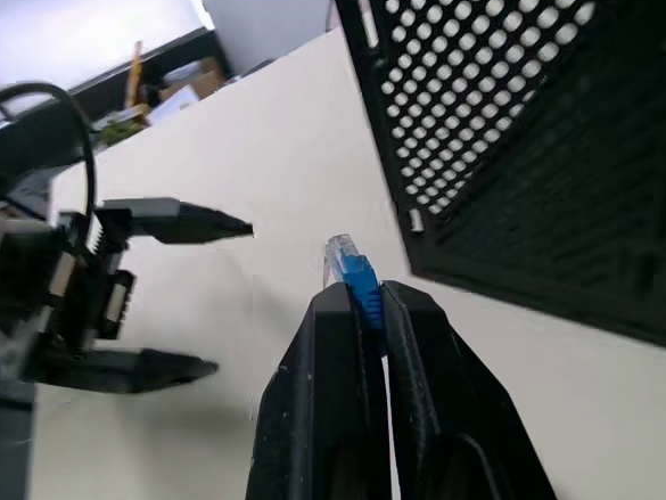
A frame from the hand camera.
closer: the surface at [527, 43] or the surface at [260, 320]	The surface at [527, 43].
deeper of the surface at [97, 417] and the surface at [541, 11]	The surface at [97, 417].
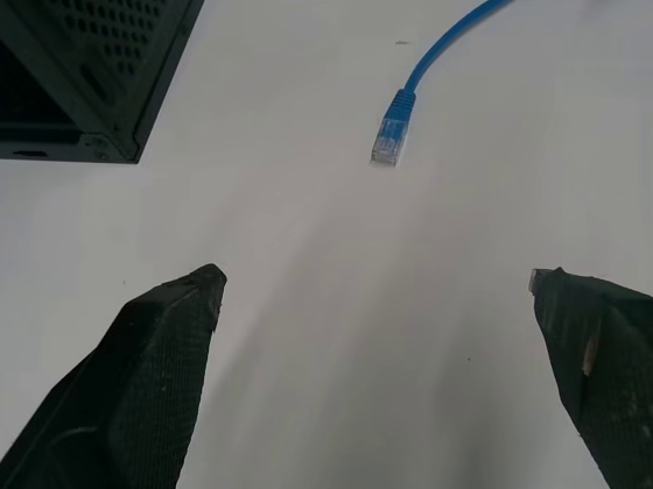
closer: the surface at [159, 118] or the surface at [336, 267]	The surface at [336, 267].
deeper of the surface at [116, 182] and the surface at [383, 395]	The surface at [116, 182].
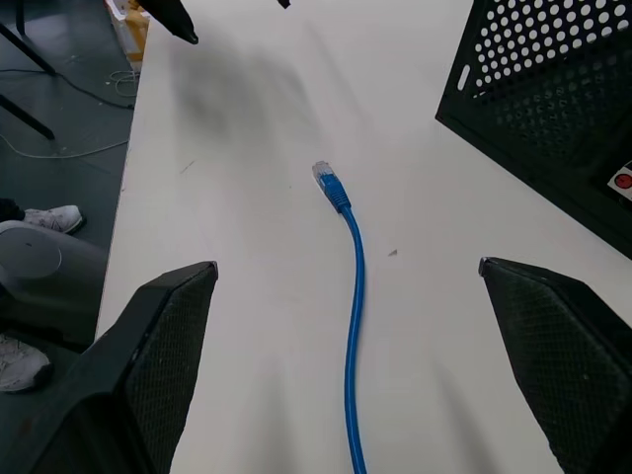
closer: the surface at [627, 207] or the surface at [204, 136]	The surface at [627, 207].
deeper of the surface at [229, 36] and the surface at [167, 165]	The surface at [229, 36].
